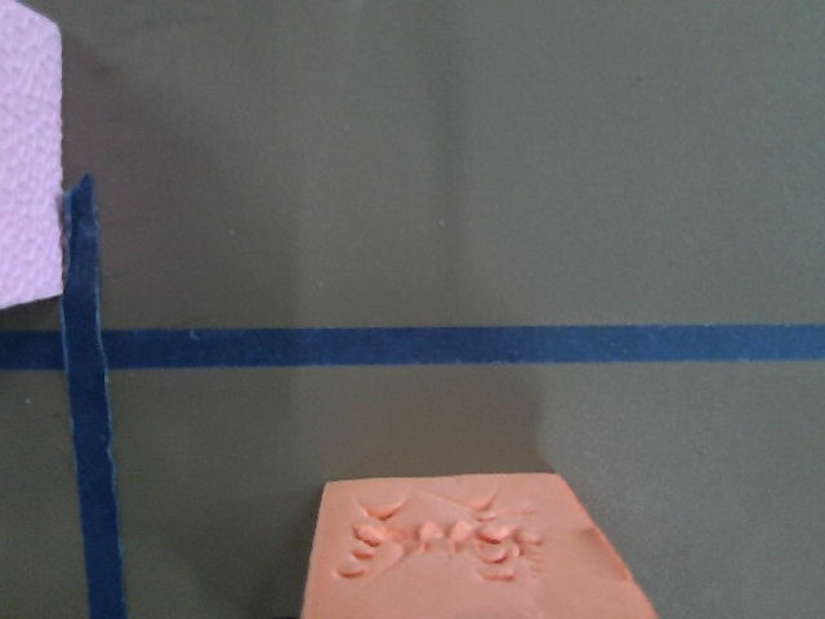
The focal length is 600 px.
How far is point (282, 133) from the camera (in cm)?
14.1
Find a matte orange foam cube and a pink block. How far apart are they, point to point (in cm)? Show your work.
Matte orange foam cube: at (465, 547), depth ≈ 12.4 cm
Pink block: at (30, 38), depth ≈ 12.1 cm
Difference in the image plane ≈ 13.8 cm
Depth difference = 12.4 − 12.1 = 0.3 cm
Straight-line distance = √(difference in the image plane² + depth difference²) = √(13.8² + 0.3²) = 13.8 cm
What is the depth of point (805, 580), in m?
0.173
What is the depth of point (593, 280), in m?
0.153
